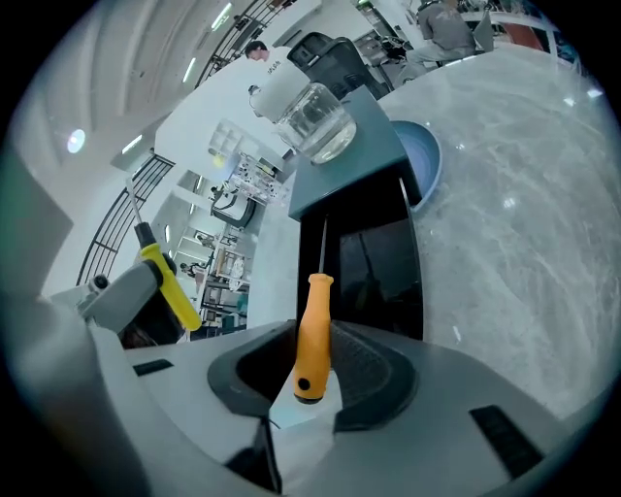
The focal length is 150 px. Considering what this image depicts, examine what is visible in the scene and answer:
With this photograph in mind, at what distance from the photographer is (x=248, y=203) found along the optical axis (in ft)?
11.590

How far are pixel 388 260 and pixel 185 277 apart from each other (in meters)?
6.107

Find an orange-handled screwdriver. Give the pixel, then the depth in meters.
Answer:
(312, 331), 0.095 meters

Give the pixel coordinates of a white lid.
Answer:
[282, 89]

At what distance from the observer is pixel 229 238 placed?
399.0cm

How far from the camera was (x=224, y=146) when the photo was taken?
114.27 inches

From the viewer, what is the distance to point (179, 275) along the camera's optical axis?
398.0 centimetres

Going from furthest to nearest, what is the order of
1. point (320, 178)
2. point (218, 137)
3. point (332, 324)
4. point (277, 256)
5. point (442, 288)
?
point (218, 137) → point (277, 256) → point (320, 178) → point (442, 288) → point (332, 324)

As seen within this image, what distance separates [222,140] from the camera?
2.766 m

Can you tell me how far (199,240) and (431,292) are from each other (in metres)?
5.899

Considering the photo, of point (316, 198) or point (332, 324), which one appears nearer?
point (332, 324)

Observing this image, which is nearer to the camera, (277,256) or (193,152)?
(277,256)

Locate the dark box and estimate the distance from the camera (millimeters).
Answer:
(377, 264), 185 millimeters

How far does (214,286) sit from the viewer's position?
180.7 cm

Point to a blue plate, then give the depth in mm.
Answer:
[423, 160], 151 mm

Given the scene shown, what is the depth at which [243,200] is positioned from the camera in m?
3.525

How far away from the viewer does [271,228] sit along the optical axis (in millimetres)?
477

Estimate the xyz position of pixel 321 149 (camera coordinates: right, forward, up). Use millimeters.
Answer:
(8, 148, 114)

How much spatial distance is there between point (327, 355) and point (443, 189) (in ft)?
0.700

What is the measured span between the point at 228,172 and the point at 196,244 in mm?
5653

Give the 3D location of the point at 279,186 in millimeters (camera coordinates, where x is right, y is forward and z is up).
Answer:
(-103, 409, 187)
